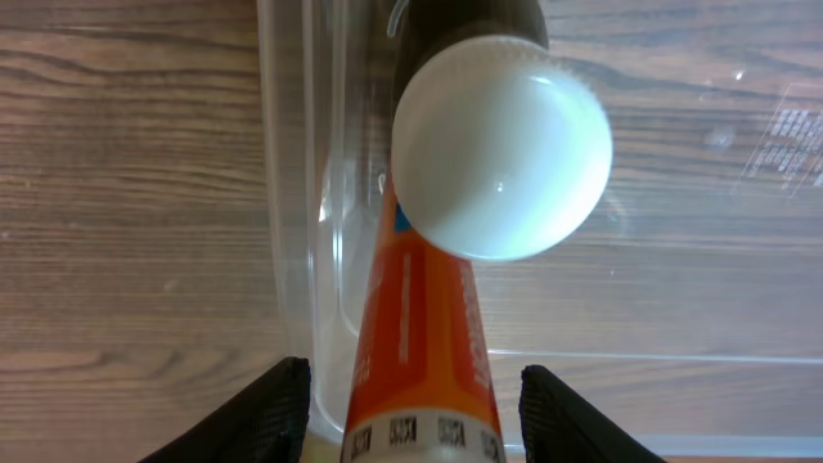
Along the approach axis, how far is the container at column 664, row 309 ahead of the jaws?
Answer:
approx. 11.7 cm
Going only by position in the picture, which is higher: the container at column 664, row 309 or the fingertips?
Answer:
the container at column 664, row 309
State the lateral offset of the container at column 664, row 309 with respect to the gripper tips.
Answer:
right by 13.9 cm
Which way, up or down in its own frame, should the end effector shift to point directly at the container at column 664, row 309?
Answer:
down
